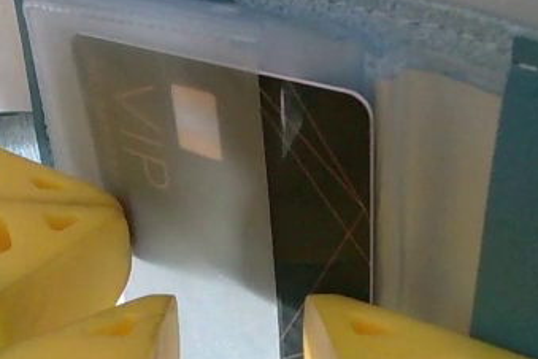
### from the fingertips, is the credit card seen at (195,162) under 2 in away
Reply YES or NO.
YES

